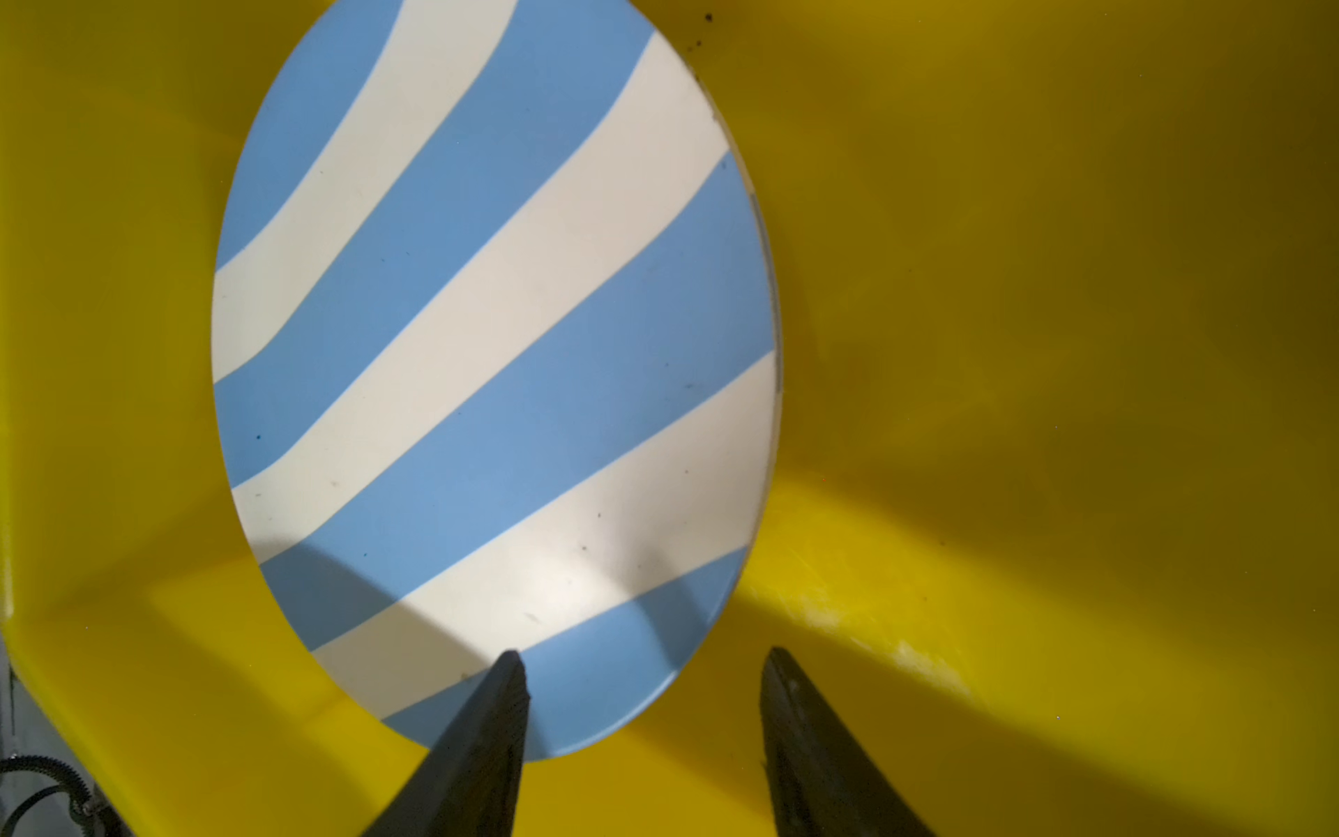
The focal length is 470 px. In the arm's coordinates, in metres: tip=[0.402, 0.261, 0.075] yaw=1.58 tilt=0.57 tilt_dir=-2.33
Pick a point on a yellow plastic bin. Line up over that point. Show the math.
Yellow plastic bin: pixel (1043, 573)
Spot straight below the gripper: (662, 640)
Error right in the image ≈ 0.082 m
Error up in the image ≈ 0.011 m
Image right, in the arm's axes = (cos(yaw), sin(yaw)) = (cos(1.58), sin(1.58)) = (-0.009, 1.000)
Image up, in the arm's axes = (-sin(yaw), cos(yaw)) = (-1.000, -0.009)
Move = error right · image right + error up · image up = 0.082 · (-0.009, 1.000) + 0.011 · (-1.000, -0.009) = (-0.012, 0.082) m
Goal = tip + move = (0.402, 0.261) + (-0.012, 0.082) = (0.390, 0.343) m
Length of the move = √((-0.012)² + 0.082²) = 0.083 m
Lined up before the move (within 0.02 m)? 0.083 ≥ 0.02, so no
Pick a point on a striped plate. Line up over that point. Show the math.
Striped plate: pixel (495, 303)
Spot straight below the gripper: (662, 640)
Error right in the image ≈ -0.046 m
Error up in the image ≈ 0.073 m
Image right, in the arm's axes = (cos(yaw), sin(yaw)) = (cos(1.58), sin(1.58)) = (-0.009, 1.000)
Image up, in the arm's axes = (-sin(yaw), cos(yaw)) = (-1.000, -0.009)
Move = error right · image right + error up · image up = -0.046 · (-0.009, 1.000) + 0.073 · (-1.000, -0.009) = (-0.073, -0.047) m
Goal = tip + move = (0.402, 0.261) + (-0.073, -0.047) = (0.329, 0.214) m
Length of the move = √((-0.073)² + (-0.047)²) = 0.087 m
Lined up before the move (within 0.02 m)? 0.087 ≥ 0.02, so no
